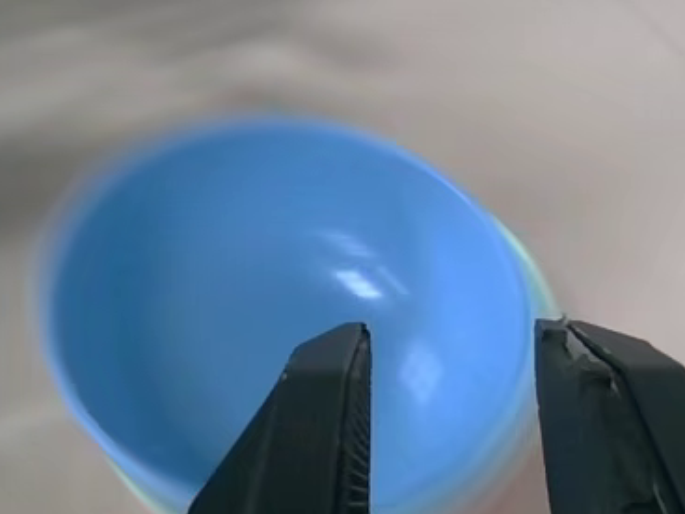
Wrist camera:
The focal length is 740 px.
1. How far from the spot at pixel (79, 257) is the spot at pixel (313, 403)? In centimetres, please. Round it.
15 cm
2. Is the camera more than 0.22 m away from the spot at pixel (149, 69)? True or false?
true
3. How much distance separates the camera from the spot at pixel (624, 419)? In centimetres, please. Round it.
7 cm
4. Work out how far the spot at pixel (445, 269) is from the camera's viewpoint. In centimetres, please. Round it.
23 cm
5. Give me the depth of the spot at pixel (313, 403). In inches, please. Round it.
3 in
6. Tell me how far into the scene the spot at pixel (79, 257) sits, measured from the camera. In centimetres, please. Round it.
21 cm
